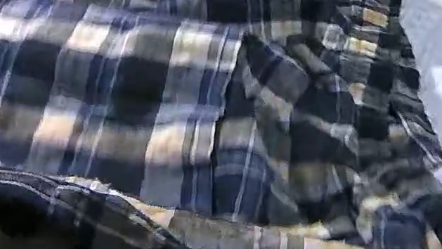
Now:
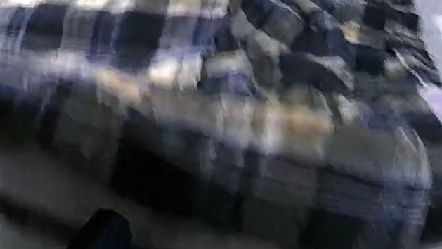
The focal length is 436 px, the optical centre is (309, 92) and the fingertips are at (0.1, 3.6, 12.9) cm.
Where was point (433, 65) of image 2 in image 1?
[433, 129]
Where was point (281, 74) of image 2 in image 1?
[291, 144]
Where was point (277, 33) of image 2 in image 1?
[281, 89]
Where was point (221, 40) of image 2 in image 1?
[231, 102]
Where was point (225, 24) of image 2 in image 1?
[235, 83]
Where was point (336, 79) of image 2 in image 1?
[347, 151]
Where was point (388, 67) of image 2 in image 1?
[392, 132]
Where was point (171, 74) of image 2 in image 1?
[182, 142]
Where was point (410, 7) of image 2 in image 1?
[410, 61]
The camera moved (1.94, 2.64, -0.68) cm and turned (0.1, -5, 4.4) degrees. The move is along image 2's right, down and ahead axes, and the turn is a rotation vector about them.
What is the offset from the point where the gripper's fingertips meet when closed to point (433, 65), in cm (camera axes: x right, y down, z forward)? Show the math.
Match in image 1: (433, 129)
Lens distortion: small
Corrected for the turn = (433, 129) rotated by (-0.1, 5, -4.4) degrees = (478, 119)
Parallax in y = 119 − 65 = 54 px
Pixels from centre = 119 − 92 = 27 px
Depth = (focal length × move down − pixels from centre × move ahead) ÷ parallax = (436 × 2.64 − 27 × (-0.68)) ÷ 54 = (1151.04 − (-18.36)) ÷ 54 = 1169.4 ÷ 54 = 21.7 cm
Right of the camera ≈ 6.4 cm
Down from the camera ≈ -1.4 cm
From the fingertips = (right, down, depth) − fingertips = (6.4, -1.4, 21.7) − (0.1, 3.6, 12.9) = (6.3, -5.0, 8.8) cm
Between the fingers? no
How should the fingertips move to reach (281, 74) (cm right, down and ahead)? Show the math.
Match in image 1: (291, 144)
Lens distortion: small
Corrected for the turn = (291, 144) rotated by (-0.1, 5, -4.4) degrees = (333, 145)
Parallax in y = 145 − 74 = 71 px
Pixels from centre = 145 − 92 = 53 px
Depth = (focal length × move down − pixels from centre × move ahead) ÷ parallax = (436 × 2.64 − 53 × (-0.68)) ÷ 71 = (1151.04 − (-36.04)) ÷ 71 = 1187.08 ÷ 71 = 16.7 cm
Right of the camera = (x − centre x) × depth ÷ focal length = (281 − 309) × 16.7 ÷ 436 = -1.1 cm
Down from the camera = (y − centre y) × depth ÷ focal length = (74 − 92) × 16.7 ÷ 436 = -0.7 cm
From the fingertips = (right, down, depth) − fingertips = (-1.1, -0.7, 16.7) − (0.1, 3.6, 12.9) = (-1.2, -4.3, 3.8) cm
Between the fingers? no
